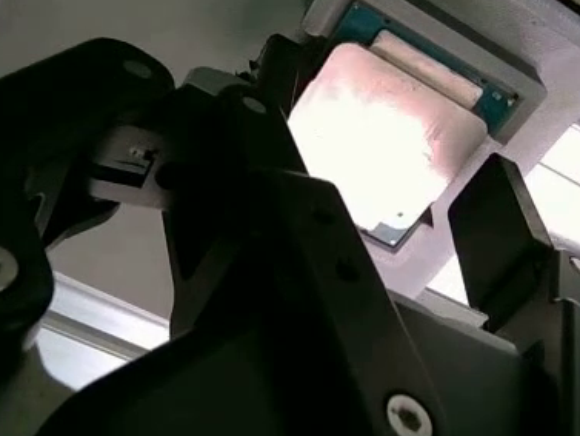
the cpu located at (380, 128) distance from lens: 5.7 inches.
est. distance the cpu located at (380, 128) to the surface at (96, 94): 2.7 inches.
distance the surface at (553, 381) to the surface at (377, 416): 1.4 inches.
